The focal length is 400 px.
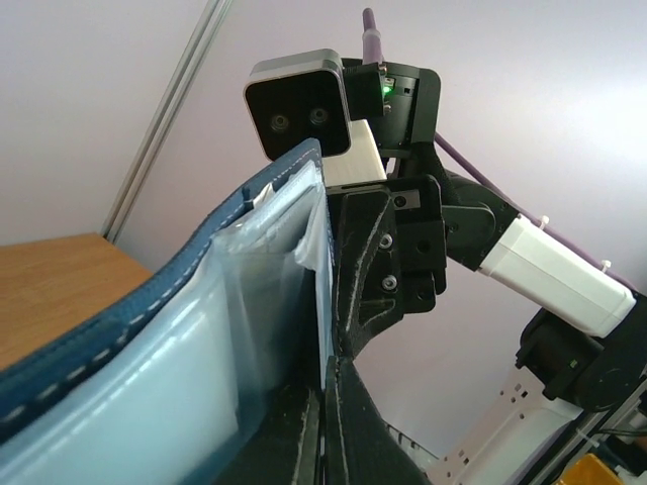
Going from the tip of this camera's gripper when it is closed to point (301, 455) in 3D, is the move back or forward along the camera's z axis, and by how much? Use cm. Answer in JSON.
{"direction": "back", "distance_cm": 3.6}

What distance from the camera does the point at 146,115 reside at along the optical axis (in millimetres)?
785

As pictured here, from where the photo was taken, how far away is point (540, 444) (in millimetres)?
417

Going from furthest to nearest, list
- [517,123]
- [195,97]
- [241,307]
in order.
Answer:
1. [195,97]
2. [517,123]
3. [241,307]

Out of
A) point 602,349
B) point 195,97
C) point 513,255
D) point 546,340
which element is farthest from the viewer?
point 195,97

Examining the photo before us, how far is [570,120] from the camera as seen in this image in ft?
2.162

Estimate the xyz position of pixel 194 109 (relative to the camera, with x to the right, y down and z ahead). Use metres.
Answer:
(-0.258, -0.267, 0.810)

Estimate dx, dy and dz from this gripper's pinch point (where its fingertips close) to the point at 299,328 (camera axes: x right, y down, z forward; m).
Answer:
(-0.006, -0.010, 0.009)

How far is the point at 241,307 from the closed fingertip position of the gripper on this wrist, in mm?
28

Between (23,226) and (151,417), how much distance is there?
2.604 ft

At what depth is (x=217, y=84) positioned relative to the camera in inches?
31.15

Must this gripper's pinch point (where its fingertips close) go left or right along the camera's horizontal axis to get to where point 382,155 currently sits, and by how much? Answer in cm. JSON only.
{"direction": "right", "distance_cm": 4.0}

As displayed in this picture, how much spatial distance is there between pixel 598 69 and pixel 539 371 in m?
0.519

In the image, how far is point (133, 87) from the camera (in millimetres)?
720

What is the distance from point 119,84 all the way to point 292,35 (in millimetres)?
325

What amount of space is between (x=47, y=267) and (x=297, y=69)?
27.50 inches

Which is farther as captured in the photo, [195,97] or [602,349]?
[195,97]

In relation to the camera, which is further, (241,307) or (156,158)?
(156,158)

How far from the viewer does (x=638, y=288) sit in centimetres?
67.7

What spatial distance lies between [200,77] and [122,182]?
27.8 cm

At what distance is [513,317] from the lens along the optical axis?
72.8cm

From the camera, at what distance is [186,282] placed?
70 millimetres

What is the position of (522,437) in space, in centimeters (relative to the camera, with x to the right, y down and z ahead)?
(21.6, 21.1, 41.9)

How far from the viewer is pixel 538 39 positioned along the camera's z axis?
65.0cm

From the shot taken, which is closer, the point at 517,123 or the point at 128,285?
the point at 517,123

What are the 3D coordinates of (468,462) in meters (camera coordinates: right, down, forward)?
(0.171, 0.256, 0.451)

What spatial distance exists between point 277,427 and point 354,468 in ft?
0.048
